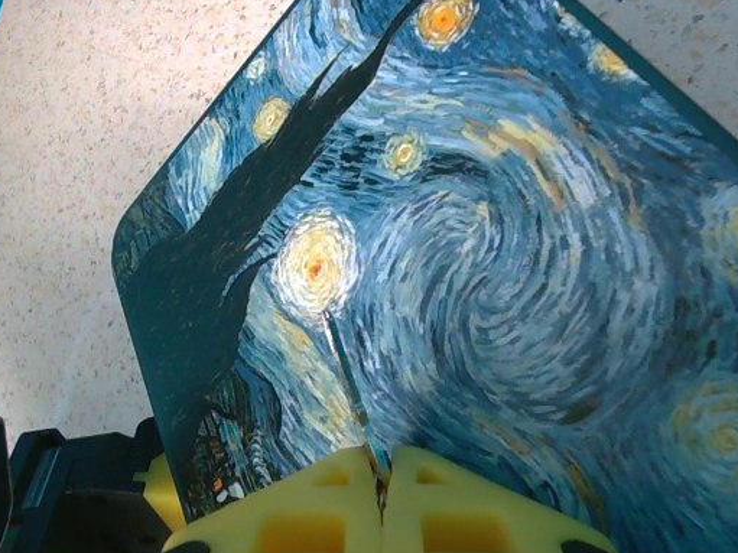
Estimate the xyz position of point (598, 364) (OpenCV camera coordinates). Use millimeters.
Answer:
(32, 12, 78)

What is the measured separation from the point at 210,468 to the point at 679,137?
0.361 feet

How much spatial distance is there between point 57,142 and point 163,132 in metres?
0.121

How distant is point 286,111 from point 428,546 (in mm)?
91

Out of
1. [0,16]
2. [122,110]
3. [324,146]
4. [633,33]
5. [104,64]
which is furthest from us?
[0,16]

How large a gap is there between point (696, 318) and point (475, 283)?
0.031 meters

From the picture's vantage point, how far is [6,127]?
0.420 m

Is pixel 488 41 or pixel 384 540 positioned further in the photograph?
pixel 488 41

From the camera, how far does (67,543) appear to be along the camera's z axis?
152mm

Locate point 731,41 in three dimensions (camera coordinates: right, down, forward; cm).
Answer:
(9.5, -6.2, 14.5)

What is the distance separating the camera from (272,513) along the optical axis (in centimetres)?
7.2

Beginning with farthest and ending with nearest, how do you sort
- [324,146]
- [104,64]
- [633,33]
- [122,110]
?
[104,64], [122,110], [633,33], [324,146]

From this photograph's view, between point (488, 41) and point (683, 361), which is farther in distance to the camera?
point (488, 41)

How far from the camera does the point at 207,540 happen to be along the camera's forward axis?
0.065m

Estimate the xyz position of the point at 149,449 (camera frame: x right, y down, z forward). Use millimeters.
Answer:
(-63, 50, 162)

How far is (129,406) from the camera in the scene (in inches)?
10.72

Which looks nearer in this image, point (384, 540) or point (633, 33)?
point (384, 540)

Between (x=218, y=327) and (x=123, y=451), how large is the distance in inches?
2.52

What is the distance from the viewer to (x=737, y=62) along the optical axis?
5.64 inches

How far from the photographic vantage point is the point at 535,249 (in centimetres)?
8.5

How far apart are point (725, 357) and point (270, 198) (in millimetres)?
88

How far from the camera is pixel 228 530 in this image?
67 mm

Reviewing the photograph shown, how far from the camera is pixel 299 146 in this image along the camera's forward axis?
0.390 ft
